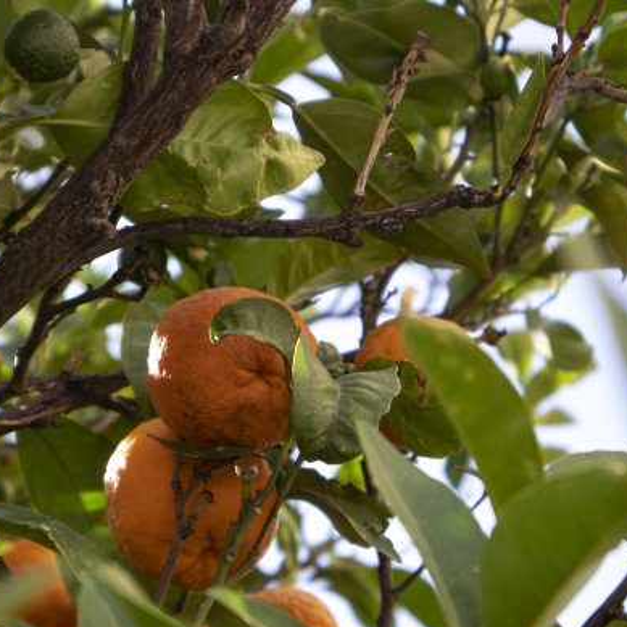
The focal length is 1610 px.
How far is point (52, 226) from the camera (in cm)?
66.7
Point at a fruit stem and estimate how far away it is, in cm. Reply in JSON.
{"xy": [245, 523], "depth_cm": 71.3}
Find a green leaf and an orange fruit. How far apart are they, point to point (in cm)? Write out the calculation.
Green leaf: pixel (199, 152), depth ≈ 72.0 cm
Orange fruit: pixel (158, 514), depth ≈ 75.8 cm
Difference in the image plane ≈ 16.7 cm
Depth difference = 75.8 - 72.0 = 3.8 cm
Distance = sqrt(difference in the image plane^2 + depth difference^2) = sqrt(16.7^2 + 3.8^2) = 17.1 cm
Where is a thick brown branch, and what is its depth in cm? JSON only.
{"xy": [300, 228], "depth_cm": 69.4}
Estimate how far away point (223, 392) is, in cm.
73.1
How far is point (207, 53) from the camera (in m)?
0.648
